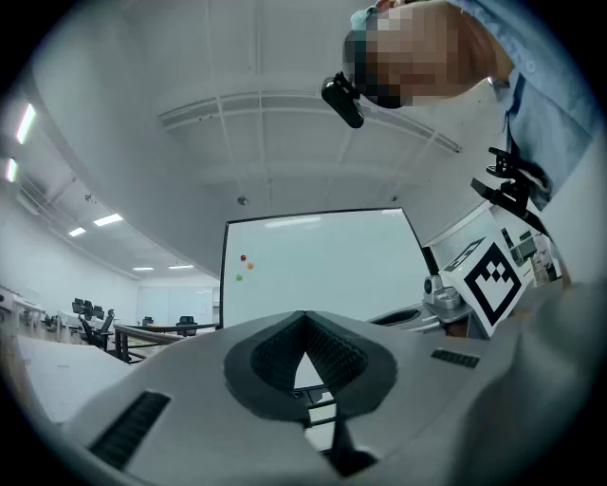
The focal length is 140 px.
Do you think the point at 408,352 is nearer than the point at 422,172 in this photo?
Yes

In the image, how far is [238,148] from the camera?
2.044 m

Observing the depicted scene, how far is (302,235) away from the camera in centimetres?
78.7

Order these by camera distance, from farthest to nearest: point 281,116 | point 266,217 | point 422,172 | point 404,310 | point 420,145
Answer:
point 422,172 > point 420,145 > point 281,116 > point 266,217 > point 404,310

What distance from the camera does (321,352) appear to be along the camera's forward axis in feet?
0.262

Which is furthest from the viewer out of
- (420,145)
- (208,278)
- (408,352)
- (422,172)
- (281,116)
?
(208,278)

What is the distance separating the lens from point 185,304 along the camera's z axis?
159.96 inches

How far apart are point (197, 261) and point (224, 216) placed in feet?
4.187

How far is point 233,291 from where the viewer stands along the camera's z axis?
0.637 metres

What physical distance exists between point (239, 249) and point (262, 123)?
2147mm

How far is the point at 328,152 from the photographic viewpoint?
7.791ft

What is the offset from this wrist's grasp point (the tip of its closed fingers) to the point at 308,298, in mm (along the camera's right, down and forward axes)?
(15, 206, 532)

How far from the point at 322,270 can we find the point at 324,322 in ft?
2.073

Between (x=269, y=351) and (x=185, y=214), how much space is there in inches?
113.31

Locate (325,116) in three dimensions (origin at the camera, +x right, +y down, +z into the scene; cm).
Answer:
(33.9, -196.6, 177.3)

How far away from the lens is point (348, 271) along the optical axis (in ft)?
2.314

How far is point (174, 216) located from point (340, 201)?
3578 millimetres

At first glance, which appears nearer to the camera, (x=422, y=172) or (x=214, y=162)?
(x=214, y=162)

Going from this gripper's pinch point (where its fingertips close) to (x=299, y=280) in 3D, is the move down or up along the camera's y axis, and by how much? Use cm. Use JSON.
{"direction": "down", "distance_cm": 12.8}

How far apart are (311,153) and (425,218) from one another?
377.9cm

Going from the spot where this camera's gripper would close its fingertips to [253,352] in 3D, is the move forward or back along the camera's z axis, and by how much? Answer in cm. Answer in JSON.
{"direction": "back", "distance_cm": 5.7}

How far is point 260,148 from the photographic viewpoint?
6.980 ft

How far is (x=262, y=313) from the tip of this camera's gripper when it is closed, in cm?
59.4

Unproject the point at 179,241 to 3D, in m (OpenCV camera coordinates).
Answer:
(-2.072, -0.026, 1.951)

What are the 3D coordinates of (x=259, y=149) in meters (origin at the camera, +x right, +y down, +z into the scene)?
(-0.762, -1.609, 2.141)

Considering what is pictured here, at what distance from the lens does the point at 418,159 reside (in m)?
2.385
